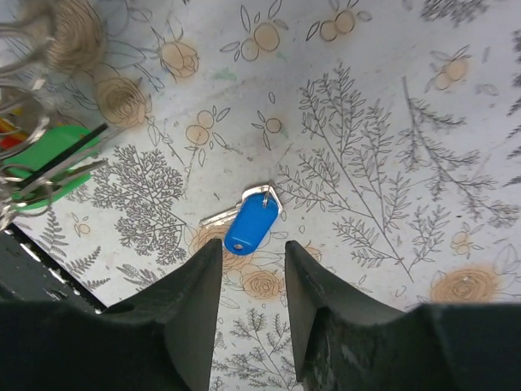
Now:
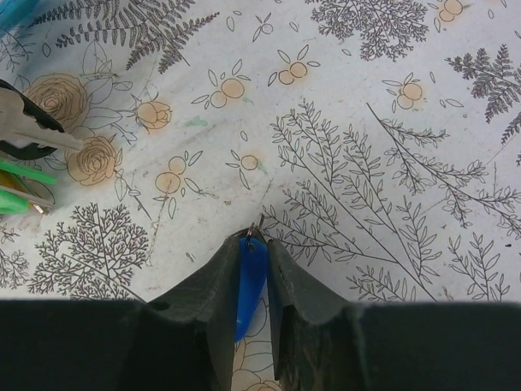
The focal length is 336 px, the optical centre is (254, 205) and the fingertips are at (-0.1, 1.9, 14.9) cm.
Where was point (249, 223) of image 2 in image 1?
[267, 178]
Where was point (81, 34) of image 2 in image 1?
out of view
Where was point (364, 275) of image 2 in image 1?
[345, 222]
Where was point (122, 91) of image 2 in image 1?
[141, 22]
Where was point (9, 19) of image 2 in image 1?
out of view
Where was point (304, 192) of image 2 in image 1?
[317, 158]
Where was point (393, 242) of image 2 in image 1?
[375, 204]
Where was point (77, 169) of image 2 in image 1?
[109, 112]
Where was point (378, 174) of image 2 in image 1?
[385, 151]
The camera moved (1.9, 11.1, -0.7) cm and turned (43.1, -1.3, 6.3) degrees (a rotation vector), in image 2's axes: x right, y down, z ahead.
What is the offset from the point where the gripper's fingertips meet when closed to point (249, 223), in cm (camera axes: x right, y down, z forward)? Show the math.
In image 1: (267, 178)
Lens distortion: small
Without the rotation = (267, 178) rotated by (-43.1, 1.3, -6.3) degrees = (293, 469)
Shift in y = 469 − 223 = 246 px
Pixels from centre = 469 − 205 = 264 px
Depth = (focal length × move down − pixels from centre × move ahead) ÷ shift = (336 × 11.1 − 264 × (-0.7)) ÷ 246 = (3729.6 − (-184.8)) ÷ 246 = 3914.4 ÷ 246 = 15.9 cm
Right of the camera = (x − centre x) × depth ÷ focal length = (249 − 254) × 15.9 ÷ 336 = -0.2 cm
Down from the camera = (y − centre y) × depth ÷ focal length = (223 − 205) × 15.9 ÷ 336 = 0.9 cm
From the fingertips = (right, down, depth) − fingertips = (-0.2, 0.9, 15.9) − (-0.1, 1.9, 14.9) = (-0.1, -1.0, 1.0) cm
Would closing now pinch that exact spot? maybe
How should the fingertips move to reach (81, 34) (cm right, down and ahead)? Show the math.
In image 1: out of view, so can't triangulate
Depth by eye ≈ 18.8 cm
Right of the camera ≈ -9.8 cm
Down from the camera ≈ -9.7 cm
From the fingertips = (right, down, depth) − fingertips = (-9.8, -9.7, 18.8) − (-0.1, 1.9, 14.9) = (-9.7, -11.6, 3.9) cm
Would closing now pinch that exact spot? no
